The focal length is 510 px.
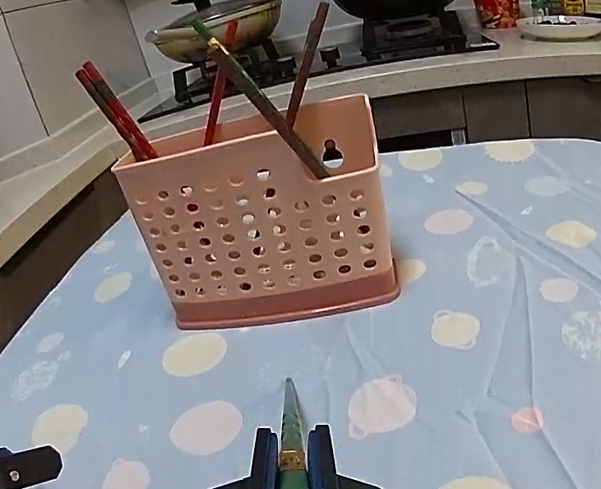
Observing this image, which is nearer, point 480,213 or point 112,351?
point 112,351

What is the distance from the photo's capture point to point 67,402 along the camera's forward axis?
361 mm

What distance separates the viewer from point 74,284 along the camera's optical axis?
0.547m

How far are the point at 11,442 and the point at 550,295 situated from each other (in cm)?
42.5

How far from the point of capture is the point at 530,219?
0.436 metres

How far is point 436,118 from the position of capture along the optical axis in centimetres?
88.2

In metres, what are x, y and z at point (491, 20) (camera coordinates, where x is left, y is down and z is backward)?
(-0.477, -0.582, -1.150)

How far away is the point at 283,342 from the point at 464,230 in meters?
0.198

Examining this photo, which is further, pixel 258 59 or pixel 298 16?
pixel 298 16

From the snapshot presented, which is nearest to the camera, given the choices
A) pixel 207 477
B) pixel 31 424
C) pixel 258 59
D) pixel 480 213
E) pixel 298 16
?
pixel 207 477

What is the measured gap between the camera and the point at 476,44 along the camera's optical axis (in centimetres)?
91.0

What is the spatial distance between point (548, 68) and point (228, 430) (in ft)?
2.668

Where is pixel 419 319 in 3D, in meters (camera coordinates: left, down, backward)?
(-0.084, 0.052, -0.352)

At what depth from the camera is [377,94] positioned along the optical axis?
0.865 m

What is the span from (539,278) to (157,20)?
1.394m

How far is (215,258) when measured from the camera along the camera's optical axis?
375 millimetres

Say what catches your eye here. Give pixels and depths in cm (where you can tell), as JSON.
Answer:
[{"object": "pink perforated utensil holder", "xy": [260, 235], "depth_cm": 36.1}, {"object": "green chopstick", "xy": [293, 458]}]

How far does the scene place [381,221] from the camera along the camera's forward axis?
0.359m
